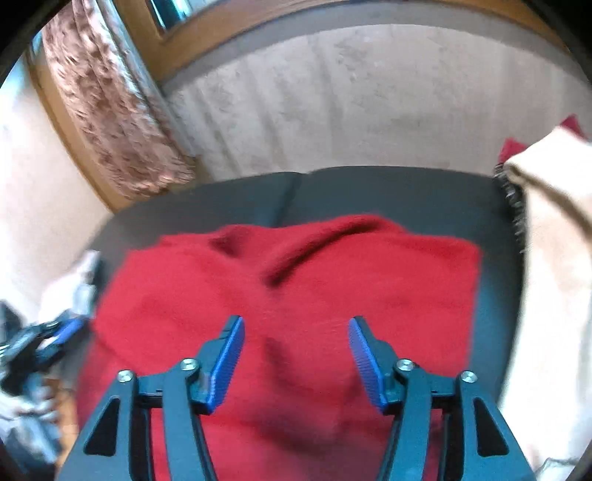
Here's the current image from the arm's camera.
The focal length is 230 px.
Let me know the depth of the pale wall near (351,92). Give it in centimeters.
around 37.6 cm

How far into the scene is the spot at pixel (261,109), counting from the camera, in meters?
around 0.475 m

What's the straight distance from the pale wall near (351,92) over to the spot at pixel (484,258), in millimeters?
around 410 mm

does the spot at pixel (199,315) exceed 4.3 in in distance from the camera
yes

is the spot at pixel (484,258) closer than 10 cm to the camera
no

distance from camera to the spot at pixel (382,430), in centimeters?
around 10.7 cm

